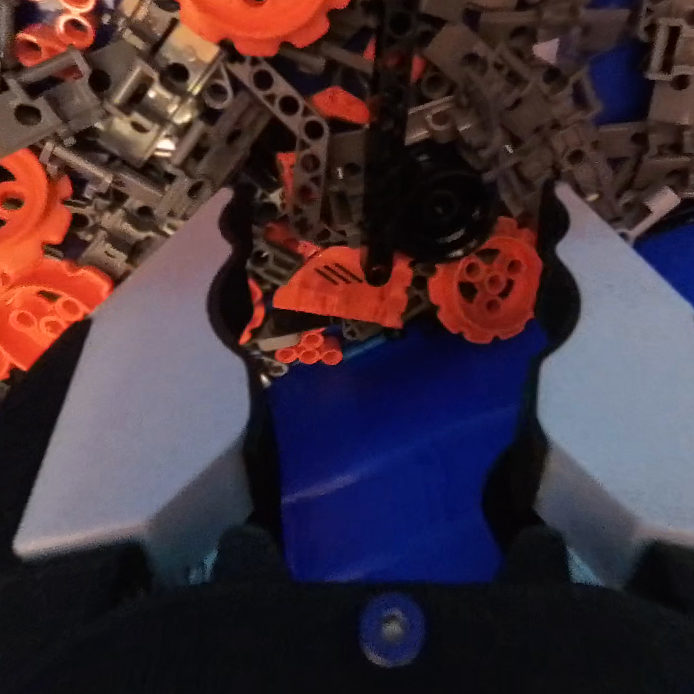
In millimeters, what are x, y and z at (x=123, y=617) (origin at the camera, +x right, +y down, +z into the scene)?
(-19, 23, 58)

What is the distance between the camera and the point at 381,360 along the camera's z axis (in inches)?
7.98

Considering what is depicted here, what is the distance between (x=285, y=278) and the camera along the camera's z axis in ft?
0.538

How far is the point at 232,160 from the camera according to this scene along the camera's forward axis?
0.135m

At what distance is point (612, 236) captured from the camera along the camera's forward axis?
102 millimetres

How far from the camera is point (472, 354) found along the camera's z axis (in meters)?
0.188

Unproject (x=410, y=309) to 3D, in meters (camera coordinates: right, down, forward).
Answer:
(0.022, -0.014, 0.183)

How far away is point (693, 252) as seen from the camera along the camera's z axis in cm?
16.7

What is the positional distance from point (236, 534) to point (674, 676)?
43 mm

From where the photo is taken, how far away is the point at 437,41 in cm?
11.8

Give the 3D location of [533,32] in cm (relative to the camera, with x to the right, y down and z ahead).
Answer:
(4.6, -7.7, 12.0)

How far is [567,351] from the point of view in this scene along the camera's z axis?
3.21 inches

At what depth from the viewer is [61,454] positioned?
76 millimetres
